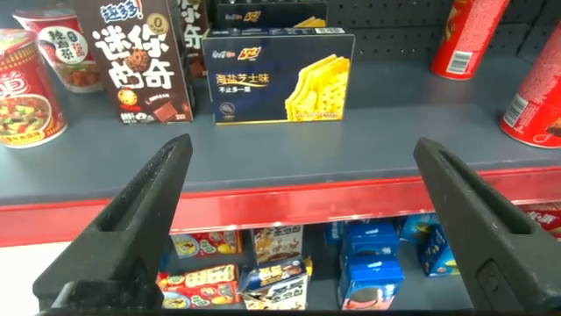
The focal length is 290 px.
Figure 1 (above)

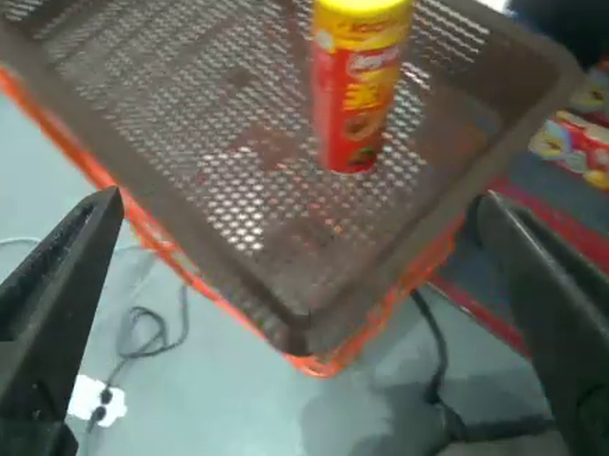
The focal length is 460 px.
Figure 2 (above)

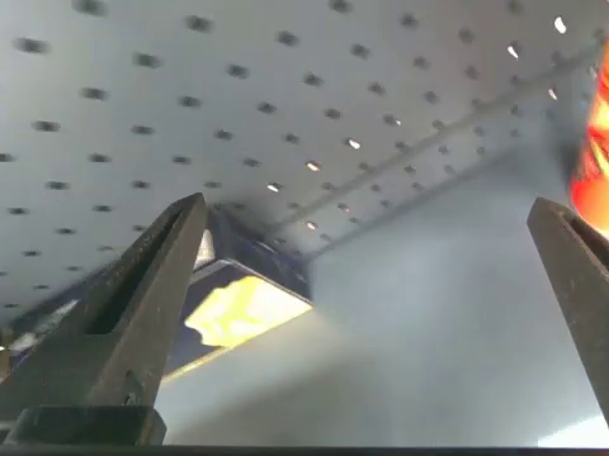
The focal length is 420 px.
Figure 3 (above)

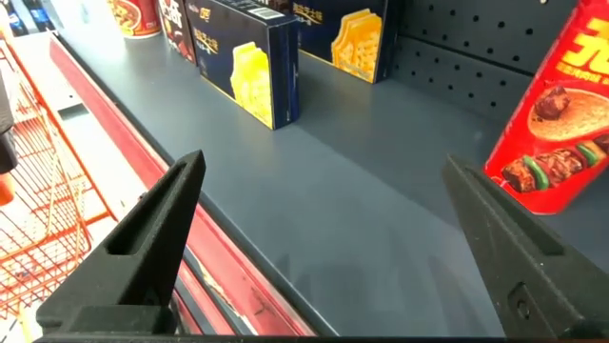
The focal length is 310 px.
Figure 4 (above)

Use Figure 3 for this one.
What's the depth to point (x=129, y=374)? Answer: I'd estimate 8.0 cm.
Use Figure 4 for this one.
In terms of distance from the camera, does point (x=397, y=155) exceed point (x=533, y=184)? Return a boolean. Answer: True
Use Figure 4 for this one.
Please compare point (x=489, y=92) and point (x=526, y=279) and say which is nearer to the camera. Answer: Should be point (x=526, y=279).
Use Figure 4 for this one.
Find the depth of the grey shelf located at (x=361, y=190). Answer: That's 28.9 cm.
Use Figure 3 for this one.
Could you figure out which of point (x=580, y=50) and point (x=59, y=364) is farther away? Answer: Point (x=580, y=50) sits farther back.
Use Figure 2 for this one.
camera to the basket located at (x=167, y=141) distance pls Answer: It's 46.6 cm away.
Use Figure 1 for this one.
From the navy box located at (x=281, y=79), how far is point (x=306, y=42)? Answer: My estimate is 4.3 cm.
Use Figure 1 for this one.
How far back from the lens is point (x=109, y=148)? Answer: Point (x=109, y=148) sits about 28.8 cm away.
